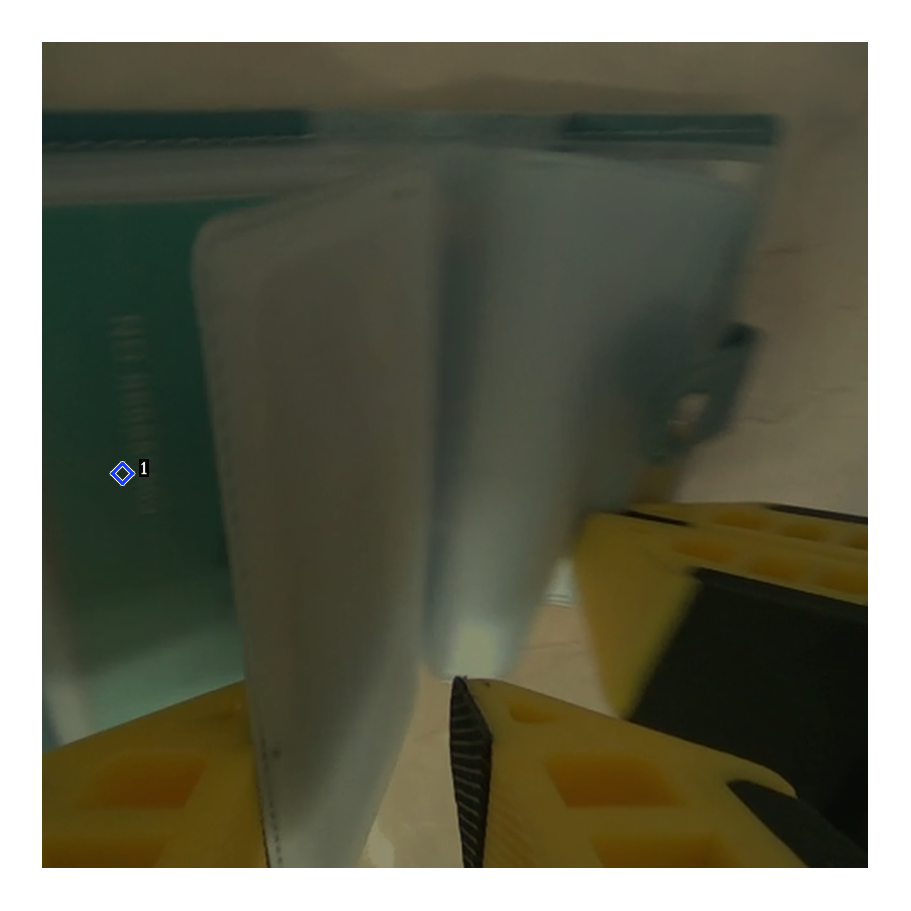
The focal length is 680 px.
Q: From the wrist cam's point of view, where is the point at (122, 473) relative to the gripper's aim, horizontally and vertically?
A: 1.3 in to the left, 1.3 in up.
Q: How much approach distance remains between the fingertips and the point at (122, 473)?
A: Roughly 0.4 in.
